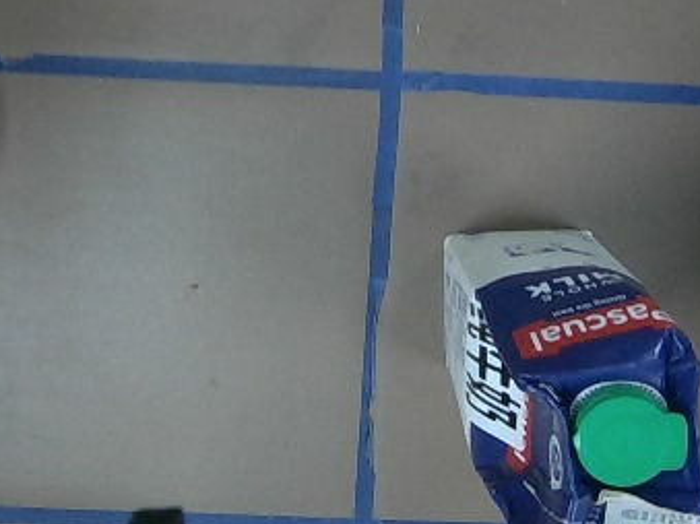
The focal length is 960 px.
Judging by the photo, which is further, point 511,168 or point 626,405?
point 511,168

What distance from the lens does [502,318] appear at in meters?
0.349

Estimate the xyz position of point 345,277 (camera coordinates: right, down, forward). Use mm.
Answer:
(-2, 8, 493)

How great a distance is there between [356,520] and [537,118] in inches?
9.21

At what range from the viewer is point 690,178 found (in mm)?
478

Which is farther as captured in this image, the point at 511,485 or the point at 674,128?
the point at 674,128

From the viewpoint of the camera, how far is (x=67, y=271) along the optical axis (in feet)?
1.620

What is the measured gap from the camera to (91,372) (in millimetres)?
507

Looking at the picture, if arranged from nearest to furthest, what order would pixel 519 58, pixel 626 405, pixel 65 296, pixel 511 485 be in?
pixel 626 405 < pixel 511 485 < pixel 519 58 < pixel 65 296

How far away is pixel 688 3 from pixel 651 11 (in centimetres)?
1.9

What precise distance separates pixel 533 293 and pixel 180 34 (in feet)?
0.725

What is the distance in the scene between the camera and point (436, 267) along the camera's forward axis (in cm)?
49.1

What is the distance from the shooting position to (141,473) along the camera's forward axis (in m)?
0.521

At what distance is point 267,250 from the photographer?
490 mm

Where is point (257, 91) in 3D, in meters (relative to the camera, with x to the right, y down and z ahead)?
(-0.046, -0.084, 0.469)

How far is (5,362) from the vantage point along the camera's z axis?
506 millimetres

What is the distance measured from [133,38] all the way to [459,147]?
16.8 centimetres

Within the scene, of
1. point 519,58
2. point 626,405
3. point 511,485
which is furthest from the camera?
point 519,58

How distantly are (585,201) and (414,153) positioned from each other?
9.1 centimetres

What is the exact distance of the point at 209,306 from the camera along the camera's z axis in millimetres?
497

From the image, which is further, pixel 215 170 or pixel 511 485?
pixel 215 170

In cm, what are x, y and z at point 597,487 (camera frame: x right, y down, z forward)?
(8.0, 7.2, 31.3)

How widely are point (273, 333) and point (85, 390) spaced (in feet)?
0.332
